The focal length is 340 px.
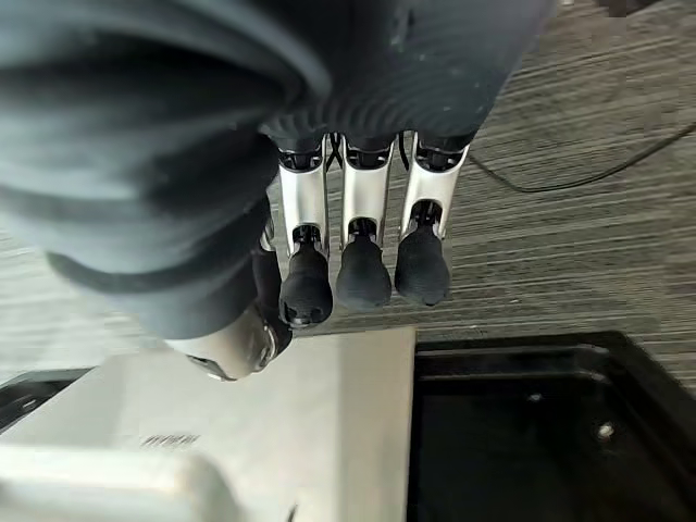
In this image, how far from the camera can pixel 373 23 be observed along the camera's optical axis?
2.39 inches

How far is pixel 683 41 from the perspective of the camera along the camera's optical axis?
409 mm

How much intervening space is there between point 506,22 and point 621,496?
0.660 ft

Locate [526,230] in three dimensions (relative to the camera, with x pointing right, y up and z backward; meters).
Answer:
(0.299, 0.075, -0.532)

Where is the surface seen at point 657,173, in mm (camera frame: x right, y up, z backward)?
(439, 143, -464)

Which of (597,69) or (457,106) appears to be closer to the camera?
(457,106)

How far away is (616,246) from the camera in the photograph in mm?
507

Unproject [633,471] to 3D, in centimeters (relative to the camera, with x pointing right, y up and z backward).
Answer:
(14.7, -9.4, -16.7)

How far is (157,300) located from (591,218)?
603mm

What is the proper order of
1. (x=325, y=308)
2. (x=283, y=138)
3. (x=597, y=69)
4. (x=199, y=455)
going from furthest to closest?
1. (x=597, y=69)
2. (x=199, y=455)
3. (x=325, y=308)
4. (x=283, y=138)

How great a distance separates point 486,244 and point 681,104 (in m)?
0.29

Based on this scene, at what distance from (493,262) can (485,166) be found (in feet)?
0.50

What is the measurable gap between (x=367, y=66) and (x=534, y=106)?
20.71 inches

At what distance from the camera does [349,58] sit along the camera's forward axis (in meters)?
0.06

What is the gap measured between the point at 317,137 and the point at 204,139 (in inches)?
2.05

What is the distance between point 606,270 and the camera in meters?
0.52

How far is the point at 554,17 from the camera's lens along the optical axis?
1.430 feet

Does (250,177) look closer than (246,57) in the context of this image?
No

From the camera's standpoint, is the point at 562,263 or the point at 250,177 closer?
the point at 250,177

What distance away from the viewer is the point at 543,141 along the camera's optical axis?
0.49m

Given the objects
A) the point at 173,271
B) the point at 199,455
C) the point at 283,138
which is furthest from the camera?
the point at 199,455

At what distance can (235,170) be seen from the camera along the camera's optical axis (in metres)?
0.07

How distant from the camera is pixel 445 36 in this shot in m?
0.07
